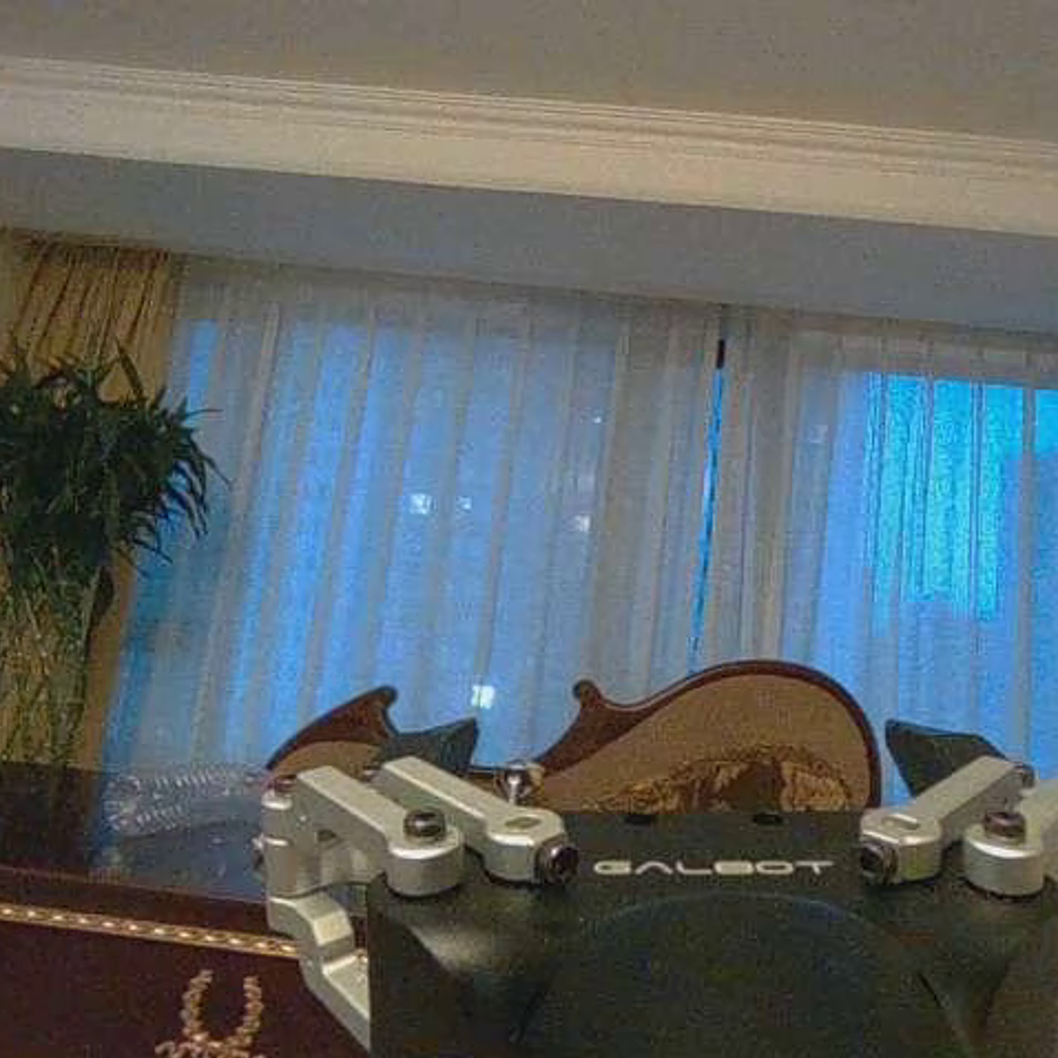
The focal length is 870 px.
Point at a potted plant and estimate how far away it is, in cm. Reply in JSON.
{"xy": [71, 465], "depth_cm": 232.2}
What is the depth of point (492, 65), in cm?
219.6
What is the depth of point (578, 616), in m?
3.067
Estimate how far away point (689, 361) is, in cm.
317.3
